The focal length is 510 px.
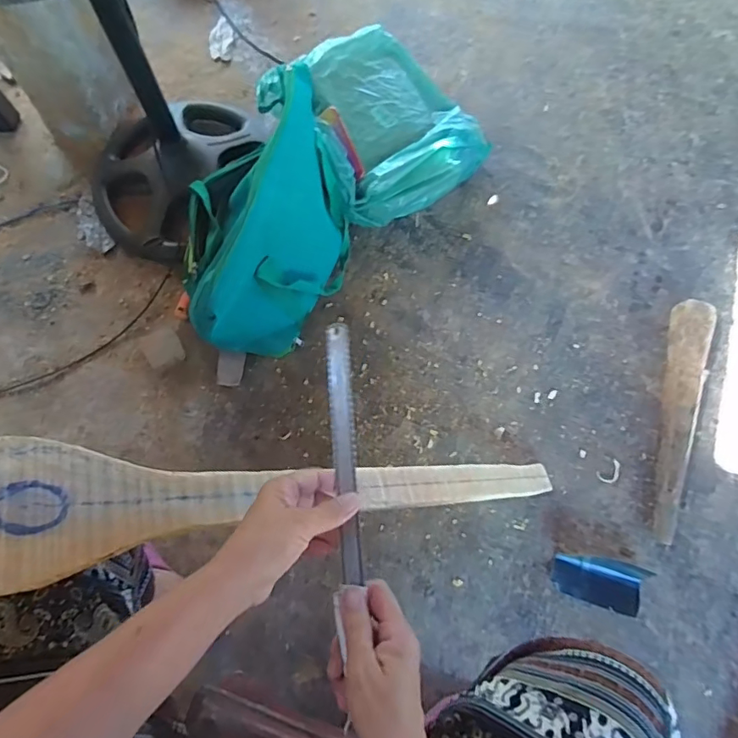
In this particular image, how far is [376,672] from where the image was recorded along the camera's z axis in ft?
1.271

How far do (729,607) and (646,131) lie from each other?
36.10 inches

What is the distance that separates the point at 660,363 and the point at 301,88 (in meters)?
0.768

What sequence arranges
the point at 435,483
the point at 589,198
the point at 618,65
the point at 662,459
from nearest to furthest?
1. the point at 435,483
2. the point at 662,459
3. the point at 589,198
4. the point at 618,65

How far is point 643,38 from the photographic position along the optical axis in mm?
1206

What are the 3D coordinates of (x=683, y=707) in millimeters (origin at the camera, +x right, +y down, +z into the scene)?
(442, 478, 788)

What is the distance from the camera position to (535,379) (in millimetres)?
919

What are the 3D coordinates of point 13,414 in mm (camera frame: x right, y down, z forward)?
(-628, 80, 859)

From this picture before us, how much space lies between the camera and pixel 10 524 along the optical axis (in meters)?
0.382

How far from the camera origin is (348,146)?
3.030 ft

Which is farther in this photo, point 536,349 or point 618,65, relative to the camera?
point 618,65

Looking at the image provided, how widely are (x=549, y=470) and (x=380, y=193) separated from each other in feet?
1.840

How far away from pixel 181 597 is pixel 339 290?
0.679 metres

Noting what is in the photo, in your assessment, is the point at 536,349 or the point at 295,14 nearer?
the point at 536,349

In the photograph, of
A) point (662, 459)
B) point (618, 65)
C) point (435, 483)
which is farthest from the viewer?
point (618, 65)

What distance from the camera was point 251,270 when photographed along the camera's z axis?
70.0 cm

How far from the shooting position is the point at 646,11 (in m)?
1.241

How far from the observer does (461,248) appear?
1.004 meters

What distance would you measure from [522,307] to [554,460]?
0.280 meters

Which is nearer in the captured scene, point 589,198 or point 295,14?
point 589,198

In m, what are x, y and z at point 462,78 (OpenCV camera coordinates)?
(0.212, -0.671, 1.161)

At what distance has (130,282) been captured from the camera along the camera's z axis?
3.123 ft

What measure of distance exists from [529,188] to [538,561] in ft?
2.306
